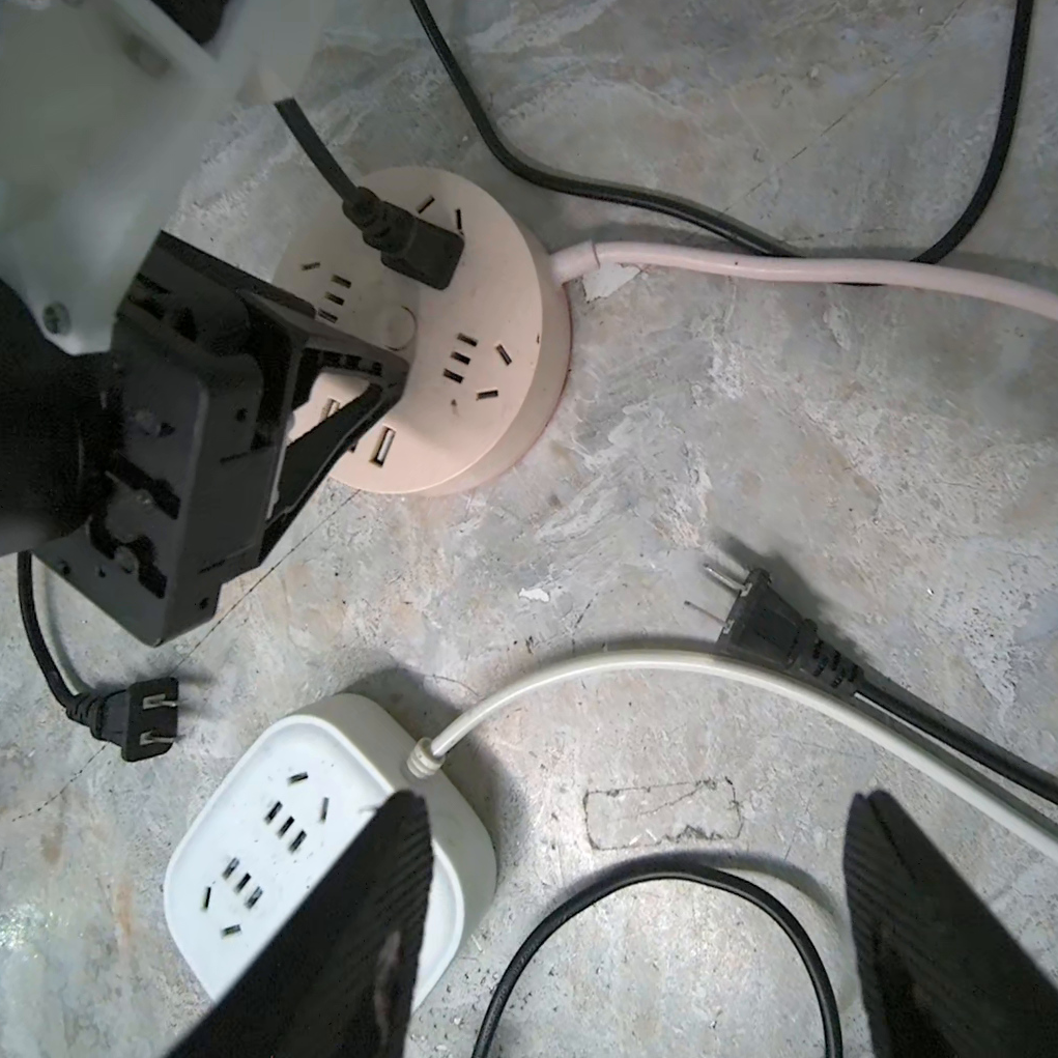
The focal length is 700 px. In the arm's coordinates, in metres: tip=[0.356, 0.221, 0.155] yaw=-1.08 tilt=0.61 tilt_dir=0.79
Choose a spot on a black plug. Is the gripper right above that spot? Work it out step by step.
Black plug: at (418, 248)
Where the gripper would land: (712, 651)
Gap right in the picture ~ -0.094 m
Gap up in the picture ~ 0.124 m
Picture right, in the arm's axes = (cos(yaw), sin(yaw)) = (cos(-1.08), sin(-1.08)) = (0.471, -0.882)
Picture up, in the arm's axes = (-sin(yaw), cos(yaw)) = (0.882, 0.471)
Move = gap right * picture right + gap up * picture up = -0.094 * (0.471, -0.882) + 0.124 * (0.882, 0.471) = (0.065, 0.141) m
New position = tip + move = (0.356, 0.221) + (0.065, 0.141) = (0.421, 0.362) m
Distance to move = sqrt(0.065**2 + 0.141**2) = 0.155 m
Lined up (within 0.02 m)? 0.155 >= 0.02, so no
